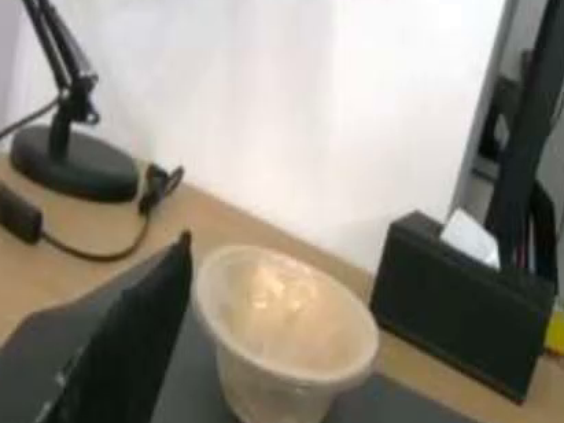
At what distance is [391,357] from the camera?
71.5 cm

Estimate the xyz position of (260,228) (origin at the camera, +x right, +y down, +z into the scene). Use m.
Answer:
(-0.027, 0.019, 0.944)

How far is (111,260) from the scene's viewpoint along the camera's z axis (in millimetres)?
703

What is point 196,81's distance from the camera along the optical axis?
39.71 inches

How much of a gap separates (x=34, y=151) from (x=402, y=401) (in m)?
0.483

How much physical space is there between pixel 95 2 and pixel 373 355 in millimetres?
711

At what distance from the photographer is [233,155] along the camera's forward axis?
1.000 meters

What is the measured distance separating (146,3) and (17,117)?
271 mm

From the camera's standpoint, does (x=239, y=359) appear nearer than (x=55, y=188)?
Yes

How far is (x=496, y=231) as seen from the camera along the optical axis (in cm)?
102.5

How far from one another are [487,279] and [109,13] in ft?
2.085

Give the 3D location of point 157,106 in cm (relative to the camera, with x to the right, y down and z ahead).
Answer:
(-17.7, -11.3, 103.3)

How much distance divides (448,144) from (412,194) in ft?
0.233

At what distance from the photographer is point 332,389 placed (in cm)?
45.9

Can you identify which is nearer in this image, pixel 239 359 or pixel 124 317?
pixel 124 317

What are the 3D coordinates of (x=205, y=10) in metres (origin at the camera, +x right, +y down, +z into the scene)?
(-0.103, -0.211, 0.996)

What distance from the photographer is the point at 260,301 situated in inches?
24.01

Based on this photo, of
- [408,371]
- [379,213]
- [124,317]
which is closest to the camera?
[124,317]

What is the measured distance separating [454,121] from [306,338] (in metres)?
0.402

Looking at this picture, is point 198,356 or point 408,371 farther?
point 408,371

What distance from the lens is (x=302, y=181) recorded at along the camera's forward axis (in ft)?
3.178

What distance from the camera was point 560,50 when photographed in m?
0.963

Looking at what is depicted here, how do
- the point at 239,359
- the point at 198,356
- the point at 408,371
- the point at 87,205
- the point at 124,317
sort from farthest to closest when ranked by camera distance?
the point at 87,205, the point at 408,371, the point at 198,356, the point at 239,359, the point at 124,317
